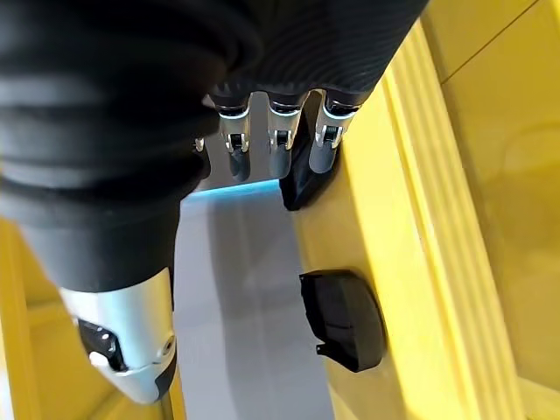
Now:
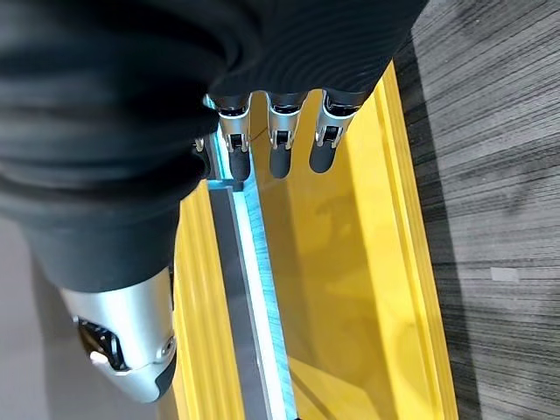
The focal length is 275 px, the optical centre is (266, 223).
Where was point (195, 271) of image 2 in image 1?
[458, 243]
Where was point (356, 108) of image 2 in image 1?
on the gripper
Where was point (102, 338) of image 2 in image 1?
on the gripper
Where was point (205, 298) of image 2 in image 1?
[470, 273]
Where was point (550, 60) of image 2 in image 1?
out of view
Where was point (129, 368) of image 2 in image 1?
on the gripper
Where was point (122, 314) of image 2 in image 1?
on the gripper
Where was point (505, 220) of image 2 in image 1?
out of view
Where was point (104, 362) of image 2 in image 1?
on the gripper
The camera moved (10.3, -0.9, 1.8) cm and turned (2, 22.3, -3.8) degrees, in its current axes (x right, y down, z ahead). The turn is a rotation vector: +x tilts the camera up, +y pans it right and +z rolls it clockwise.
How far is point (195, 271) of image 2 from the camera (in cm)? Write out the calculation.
In image 1: (458, 243)
Lens distortion: small
With the camera's turn undone = (458, 243) rotated by (-2, -22.3, 3.8) degrees = (326, 256)
Disparity in x = 326 - 195 = 131 px
Pixels from centre = 326 - 266 = 60 px
Depth = (focal length × move right - pixels from centre × move ahead) / disparity = (275 × 10.3 - 60 × 1.8) / 131 = (2832.5 - 108) / 131 = 2724.5 / 131 = 20.8 cm
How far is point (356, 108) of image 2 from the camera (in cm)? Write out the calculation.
In image 1: it moves with the camera, so can't triangulate
Depth by eye ≈ 11.9 cm
